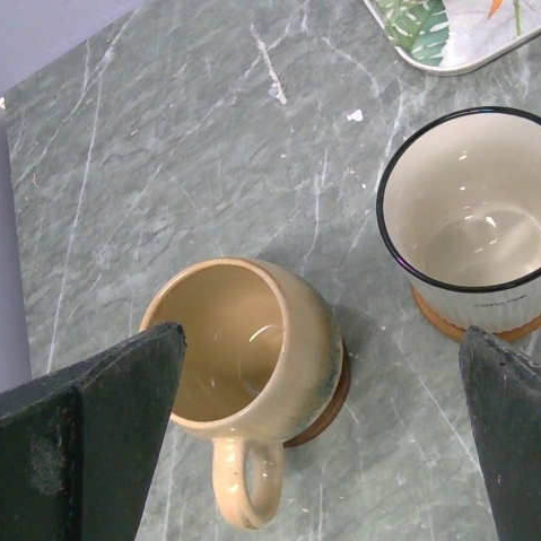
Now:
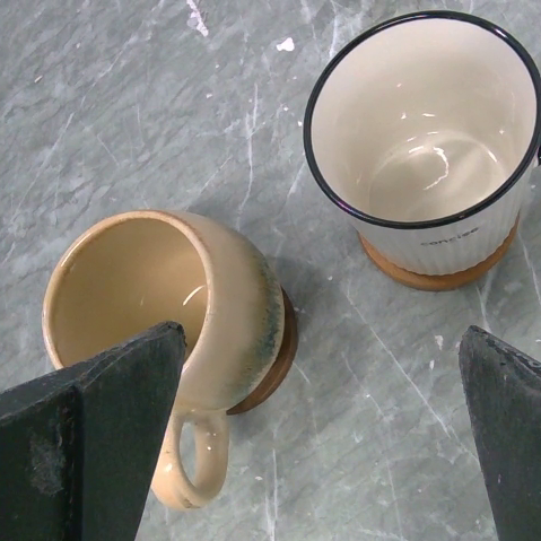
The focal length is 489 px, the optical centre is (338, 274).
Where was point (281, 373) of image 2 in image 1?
[334, 412]
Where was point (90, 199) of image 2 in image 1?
[171, 240]
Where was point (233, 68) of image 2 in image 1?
[306, 133]
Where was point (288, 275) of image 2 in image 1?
[345, 322]
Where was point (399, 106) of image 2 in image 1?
[458, 181]
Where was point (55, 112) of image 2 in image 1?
[146, 162]
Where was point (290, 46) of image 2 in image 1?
[359, 117]
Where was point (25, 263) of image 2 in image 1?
[108, 293]
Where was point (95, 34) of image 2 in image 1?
[187, 97]
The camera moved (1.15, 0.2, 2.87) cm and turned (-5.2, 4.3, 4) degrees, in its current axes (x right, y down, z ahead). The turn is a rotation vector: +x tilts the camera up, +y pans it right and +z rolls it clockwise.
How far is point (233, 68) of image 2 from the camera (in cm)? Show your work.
In image 1: (306, 133)
Lens distortion: small
Corrected for the turn = (306, 133) rotated by (5.2, -4.3, -4) degrees = (256, 86)
Parallax in x = 256 - 233 = 23 px
Pixels from centre = 256 - 338 = -82 px
Depth = (focal length * move right - pixels from centre * move ahead) / parallax = (489 * 1.15 - (-82) * 2.87) / 23 = (562.35 - (-235.34)) / 23 = 797.69 / 23 = 34.7 cm
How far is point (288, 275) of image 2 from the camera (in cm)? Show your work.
In image 1: (345, 322)
Lens distortion: small
Corrected for the turn = (345, 322) rotated by (5.2, -4.3, -4) degrees = (310, 278)
Parallax in x = 310 - 288 = 22 px
Pixels from centre = 310 - 338 = -28 px
Depth = (focal length * move right - pixels from centre * move ahead) / parallax = (489 * 1.15 - (-28) * 2.87) / 22 = (562.35 - (-80.36)) / 22 = 642.71 / 22 = 29.2 cm
